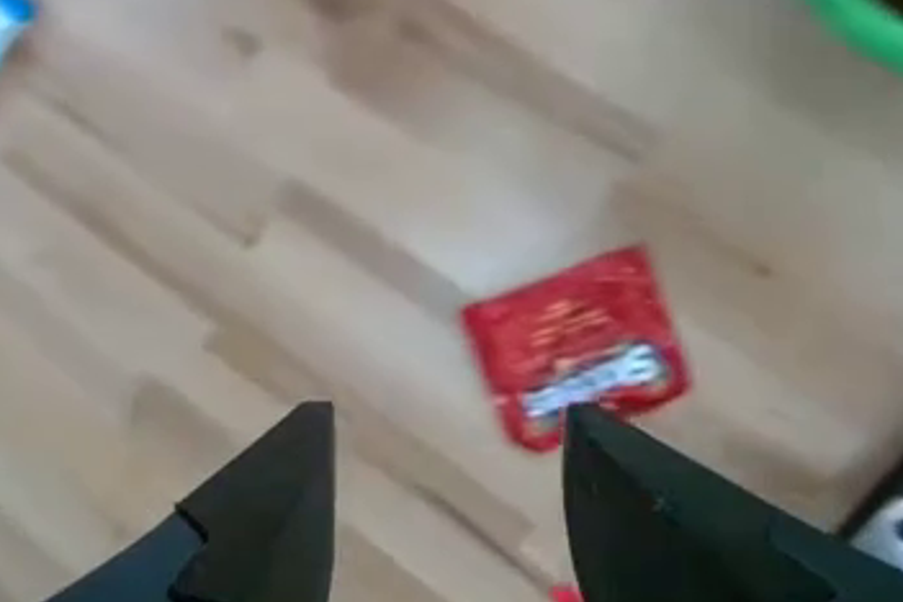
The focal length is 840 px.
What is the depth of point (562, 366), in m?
0.36
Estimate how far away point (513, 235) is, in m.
0.36
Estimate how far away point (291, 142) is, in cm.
39.3
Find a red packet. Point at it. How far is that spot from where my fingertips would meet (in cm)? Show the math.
Where the fingertips would meet: pixel (471, 452), depth ≈ 10.9 cm
Red packet: pixel (572, 346), depth ≈ 35.5 cm
Forward = object depth - fingertip depth = 35.5 - 10.9 = 24.6 cm
Right of the fingertips ≈ 6.7 cm
Down from the fingertips ≈ -0.3 cm
Total distance = √(forward² + right² + down²) = √(24.6² + 6.7² + (-0.3)²) = 25.5 cm
